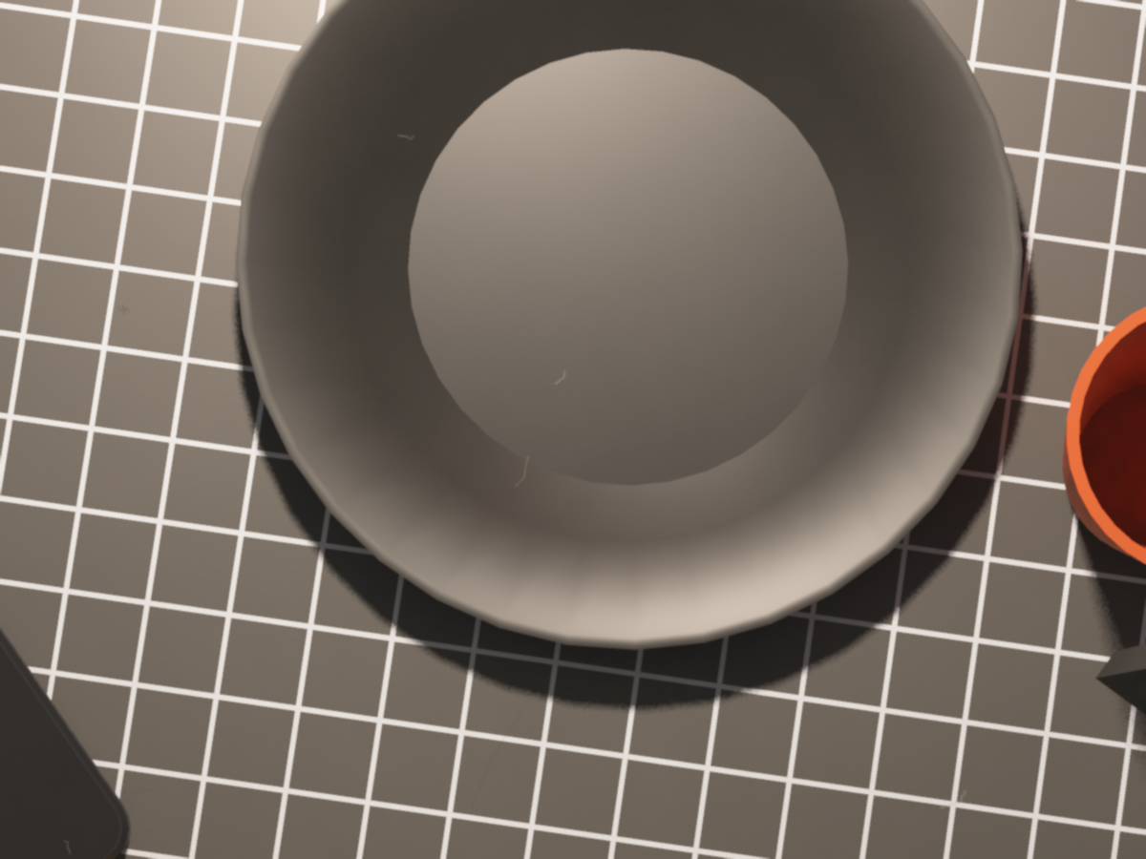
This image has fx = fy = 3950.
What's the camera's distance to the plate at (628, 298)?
103.2 cm.
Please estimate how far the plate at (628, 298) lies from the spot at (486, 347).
3.9 cm.
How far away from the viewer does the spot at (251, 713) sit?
102.6 cm.
